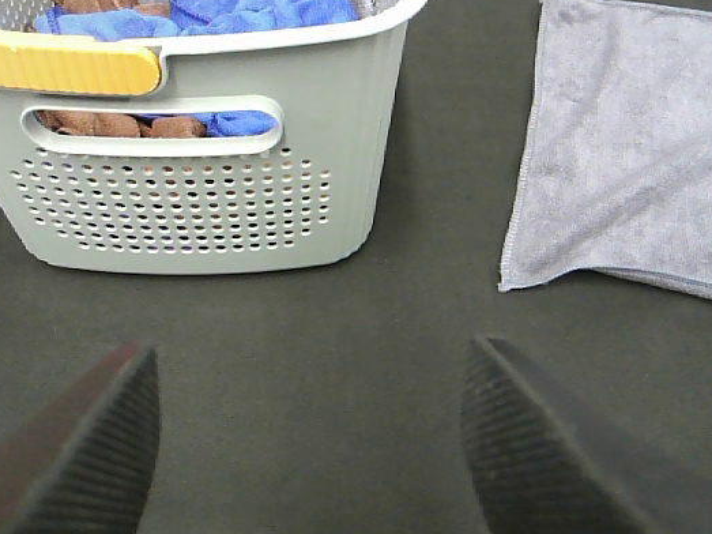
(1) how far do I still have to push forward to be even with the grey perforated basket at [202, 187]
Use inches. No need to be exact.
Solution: 9
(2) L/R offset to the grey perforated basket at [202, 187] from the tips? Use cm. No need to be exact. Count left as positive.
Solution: 5
